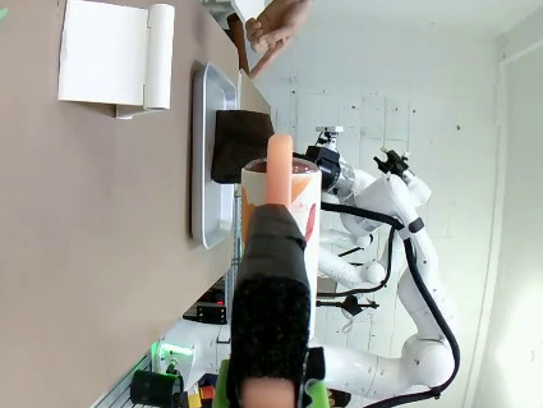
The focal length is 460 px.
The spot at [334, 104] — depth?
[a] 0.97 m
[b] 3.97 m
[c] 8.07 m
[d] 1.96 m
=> [b] 3.97 m
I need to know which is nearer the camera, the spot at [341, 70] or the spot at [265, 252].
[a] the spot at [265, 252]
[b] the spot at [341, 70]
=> [a] the spot at [265, 252]
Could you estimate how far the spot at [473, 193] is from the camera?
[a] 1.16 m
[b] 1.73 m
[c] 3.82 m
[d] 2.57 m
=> [c] 3.82 m
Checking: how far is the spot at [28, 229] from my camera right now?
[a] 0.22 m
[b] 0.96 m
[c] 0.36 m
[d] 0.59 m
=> [c] 0.36 m
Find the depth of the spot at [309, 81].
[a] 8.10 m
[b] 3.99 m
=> [b] 3.99 m
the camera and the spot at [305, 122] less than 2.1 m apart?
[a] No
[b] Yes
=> [a] No
